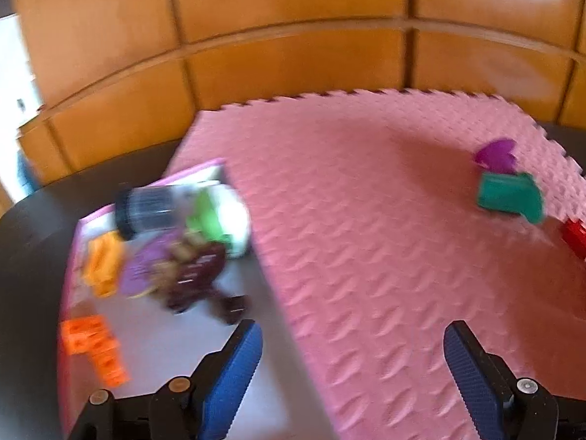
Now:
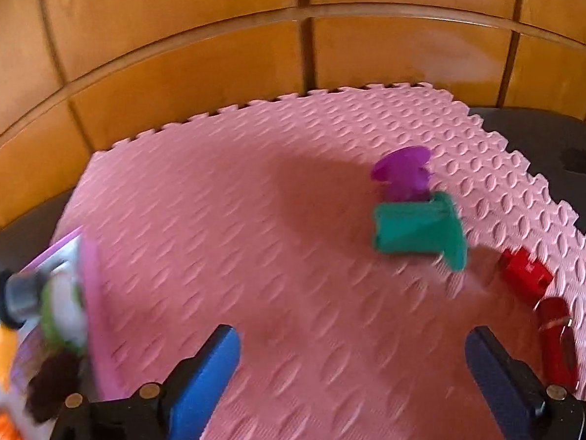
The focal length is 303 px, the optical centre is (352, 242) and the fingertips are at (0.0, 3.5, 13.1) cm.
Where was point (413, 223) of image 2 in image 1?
[506, 189]
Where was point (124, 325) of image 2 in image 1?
[269, 239]
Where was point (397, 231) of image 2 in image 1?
[495, 193]
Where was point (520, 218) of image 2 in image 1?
[574, 204]
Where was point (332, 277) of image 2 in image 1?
[450, 220]
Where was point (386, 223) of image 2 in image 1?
[488, 187]
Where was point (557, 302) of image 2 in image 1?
out of view
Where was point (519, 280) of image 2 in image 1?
[576, 239]
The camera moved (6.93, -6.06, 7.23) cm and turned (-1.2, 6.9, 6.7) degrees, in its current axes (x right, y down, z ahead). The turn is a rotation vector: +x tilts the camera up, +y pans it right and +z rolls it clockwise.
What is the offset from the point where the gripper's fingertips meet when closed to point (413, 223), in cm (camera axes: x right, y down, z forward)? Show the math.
Same point in image 1: (506, 189)
Lens distortion: too large to triangulate
Estimated depth: about 20.6 cm
Right of the camera = (x - centre x) * depth / focal length = (413 - 352) * 20.6 / 303 = 4.1 cm
Down from the camera = (y - centre y) * depth / focal length = (223 - 242) * 20.6 / 303 = -1.3 cm
Offset = (right, down, depth) - fingertips = (4.1, -1.3, 20.6) - (0.0, 3.5, 13.1) = (4.1, -4.8, 7.5) cm
Between the fingers? no
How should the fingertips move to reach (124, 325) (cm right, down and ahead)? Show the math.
Same point in image 1: (269, 239)
Lens distortion: too large to triangulate
Estimated depth: about 17.5 cm
Right of the camera: about -17.3 cm
Down from the camera: about 6.3 cm
Offset = (right, down, depth) - fingertips = (-17.3, 6.3, 17.5) - (0.0, 3.5, 13.1) = (-17.3, 2.8, 4.4) cm
Between the fingers? no
